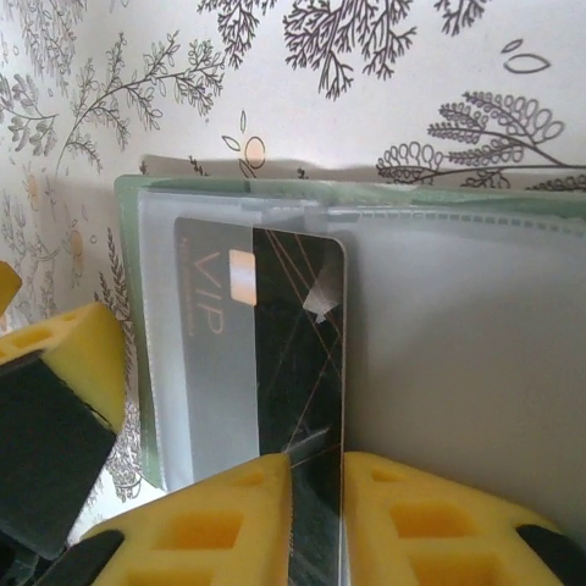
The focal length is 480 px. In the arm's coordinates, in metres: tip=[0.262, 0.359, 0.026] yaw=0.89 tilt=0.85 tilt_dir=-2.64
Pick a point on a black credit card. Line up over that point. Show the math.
Black credit card: pixel (271, 366)
Going straight down, the gripper lands at: (332, 466)
Offset right in the picture ≈ -0.018 m
Offset up in the picture ≈ 0.018 m
Picture right, in the arm's axes = (cos(yaw), sin(yaw)) = (cos(0.89), sin(0.89)) = (0.629, 0.777)
Picture up, in the arm's axes = (-sin(yaw), cos(yaw)) = (-0.777, 0.629)
Move = offset right × picture right + offset up × picture up = -0.018 × (0.629, 0.777) + 0.018 × (-0.777, 0.629) = (-0.025, -0.003) m
New position = tip + move = (0.262, 0.359) + (-0.025, -0.003) = (0.237, 0.356) m
Length of the move = √((-0.025)² + (-0.003)²) = 0.025 m
Lined up before moving (within 0.02 m)? 0.025 ≥ 0.02, so no
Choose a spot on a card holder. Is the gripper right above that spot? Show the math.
Card holder: pixel (405, 195)
Going straight down, the gripper lands at: (332, 466)
Offset right in the picture ≈ 0.016 m
Offset up in the picture ≈ 0.054 m
Picture right, in the arm's axes = (cos(yaw), sin(yaw)) = (cos(0.89), sin(0.89)) = (0.629, 0.777)
Picture up, in the arm's axes = (-sin(yaw), cos(yaw)) = (-0.777, 0.629)
Move = offset right × picture right + offset up × picture up = 0.016 × (0.629, 0.777) + 0.054 × (-0.777, 0.629) = (-0.032, 0.046) m
New position = tip + move = (0.262, 0.359) + (-0.032, 0.046) = (0.230, 0.405) m
Length of the move = √((-0.032)² + 0.046²) = 0.056 m
Lined up (within 0.02 m)? 0.056 ≥ 0.02, so no
